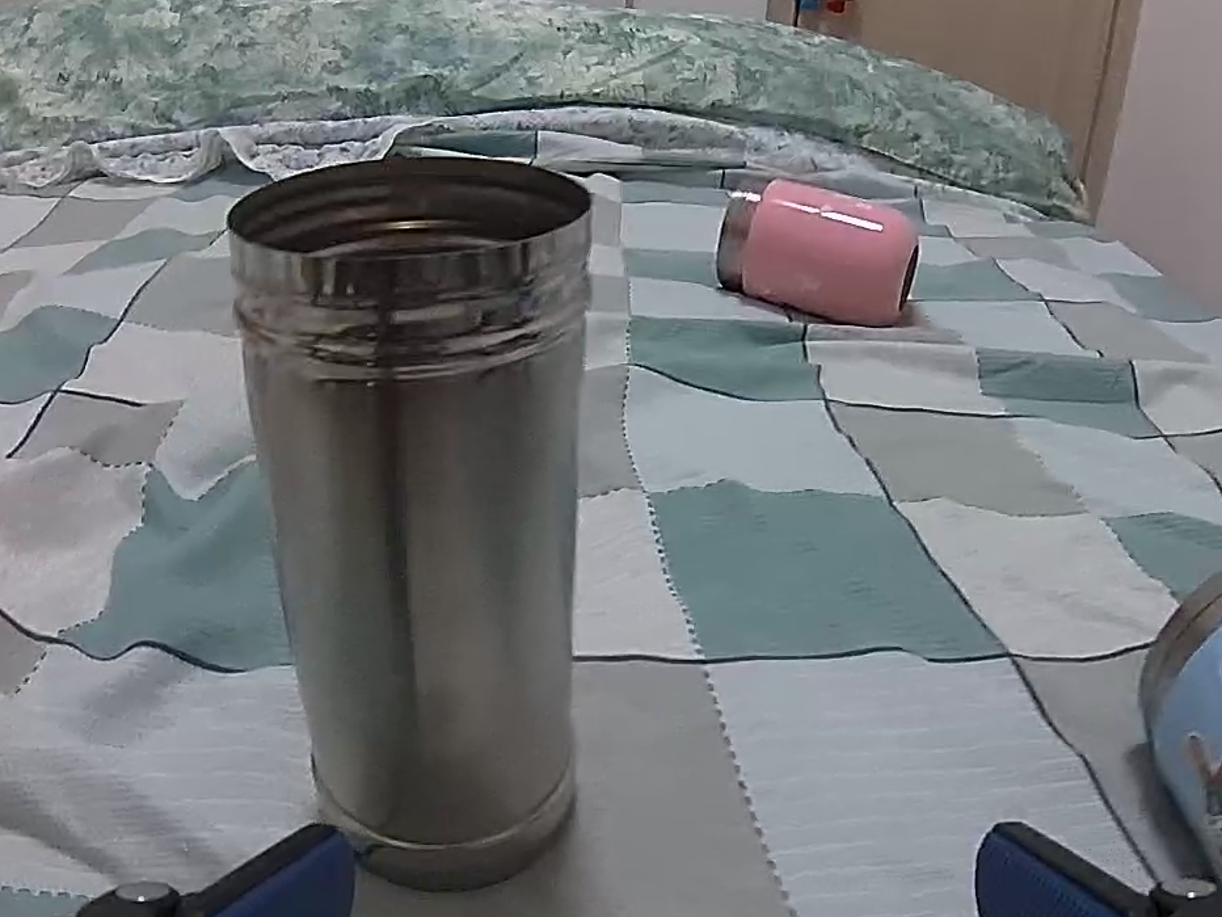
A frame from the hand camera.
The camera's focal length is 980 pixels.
Do you have the tall steel cup in sight? Reply YES or NO.
YES

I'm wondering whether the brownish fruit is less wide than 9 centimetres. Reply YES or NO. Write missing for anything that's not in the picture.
missing

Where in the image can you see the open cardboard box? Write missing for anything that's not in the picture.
missing

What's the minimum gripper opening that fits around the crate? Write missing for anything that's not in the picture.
missing

Where in the image can you see the green floral quilt? Write missing for anything that's not in the picture.
[411, 71]

